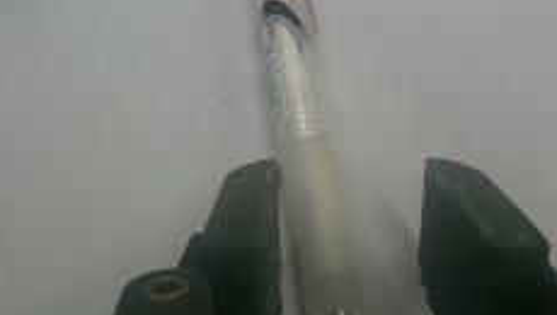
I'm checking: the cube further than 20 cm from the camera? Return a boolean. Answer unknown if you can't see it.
unknown
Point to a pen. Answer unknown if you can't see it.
[311, 161]
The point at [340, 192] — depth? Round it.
11 cm
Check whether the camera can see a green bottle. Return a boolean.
False
